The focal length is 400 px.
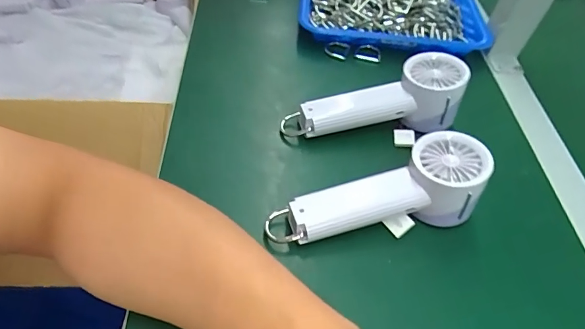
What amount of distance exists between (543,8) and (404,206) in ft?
1.088

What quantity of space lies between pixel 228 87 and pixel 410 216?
24.2cm

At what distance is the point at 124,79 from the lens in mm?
622

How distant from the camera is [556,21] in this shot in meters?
0.914

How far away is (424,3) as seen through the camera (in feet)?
1.850

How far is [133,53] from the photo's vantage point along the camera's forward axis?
2.117 ft

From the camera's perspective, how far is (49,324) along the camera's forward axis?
440mm

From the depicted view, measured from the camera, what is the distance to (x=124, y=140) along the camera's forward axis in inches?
18.64

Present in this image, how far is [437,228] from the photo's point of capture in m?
0.372

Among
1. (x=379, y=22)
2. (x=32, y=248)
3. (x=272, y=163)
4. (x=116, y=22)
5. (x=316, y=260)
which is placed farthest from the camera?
(x=116, y=22)

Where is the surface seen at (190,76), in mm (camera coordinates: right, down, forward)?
(-119, -102, 460)

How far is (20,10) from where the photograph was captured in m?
0.681

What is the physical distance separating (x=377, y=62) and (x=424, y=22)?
9.1 centimetres

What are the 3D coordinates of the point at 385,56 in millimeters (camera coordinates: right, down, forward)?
(118, -138, 526)

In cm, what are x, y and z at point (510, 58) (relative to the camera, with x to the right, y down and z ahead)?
(28.2, -13.8, 54.5)

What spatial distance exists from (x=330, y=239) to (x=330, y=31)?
0.290 m

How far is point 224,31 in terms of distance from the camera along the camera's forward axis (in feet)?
2.222

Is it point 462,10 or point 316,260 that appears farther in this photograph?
point 462,10

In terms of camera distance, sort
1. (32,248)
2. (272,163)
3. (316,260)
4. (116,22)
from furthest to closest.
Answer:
(116,22)
(272,163)
(316,260)
(32,248)

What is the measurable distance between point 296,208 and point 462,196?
5.35 inches

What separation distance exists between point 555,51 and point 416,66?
60.0 cm

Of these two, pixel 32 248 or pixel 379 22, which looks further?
pixel 379 22

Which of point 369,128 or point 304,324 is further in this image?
point 369,128
